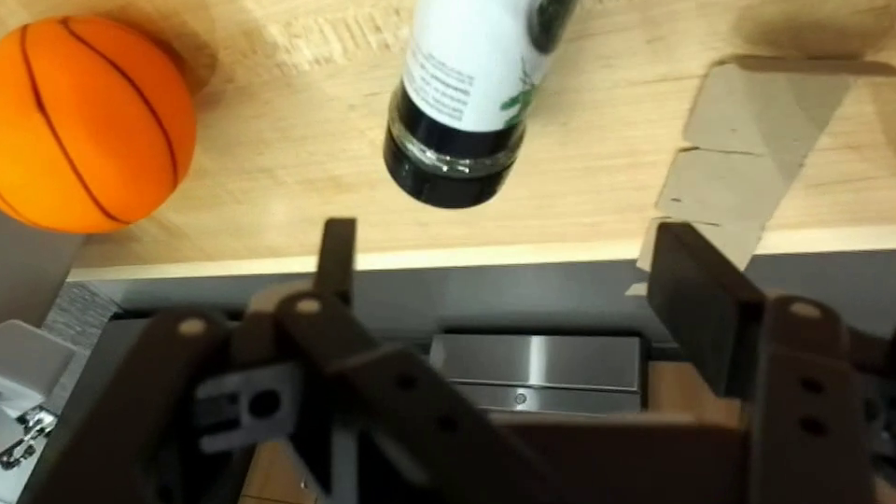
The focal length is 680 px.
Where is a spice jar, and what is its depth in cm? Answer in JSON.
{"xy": [480, 23], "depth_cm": 17.8}
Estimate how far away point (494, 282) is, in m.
2.285
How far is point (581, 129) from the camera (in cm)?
27.5
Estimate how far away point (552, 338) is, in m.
2.499
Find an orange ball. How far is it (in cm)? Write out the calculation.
Position in the image: (76, 126)
Opposite edges: (74, 17), (74, 233)
Span in pixels = 233 − 17 = 216 px
True span ≈ 8.2 cm
Depth = focal length × true span / span in pixels = 680 × 8.2 / 216 = 25.8 cm
